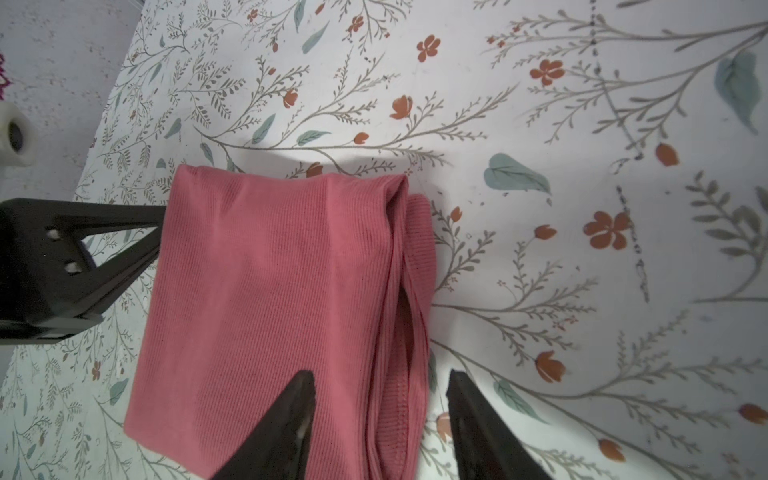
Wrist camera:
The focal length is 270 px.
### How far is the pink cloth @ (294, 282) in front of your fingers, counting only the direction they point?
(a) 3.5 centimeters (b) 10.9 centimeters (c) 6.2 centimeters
(c) 6.2 centimeters

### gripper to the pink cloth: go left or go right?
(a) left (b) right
(a) left

